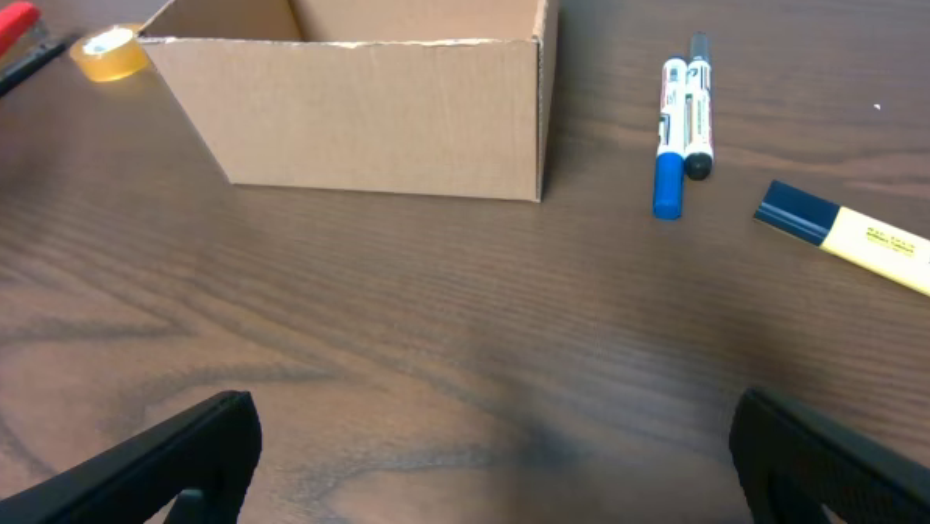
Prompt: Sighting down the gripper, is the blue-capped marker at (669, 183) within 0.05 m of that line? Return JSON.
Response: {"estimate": false}

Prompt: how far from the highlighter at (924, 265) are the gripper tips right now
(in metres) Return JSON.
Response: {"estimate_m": 0.239}

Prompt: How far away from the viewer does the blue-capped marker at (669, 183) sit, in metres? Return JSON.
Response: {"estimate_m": 0.268}

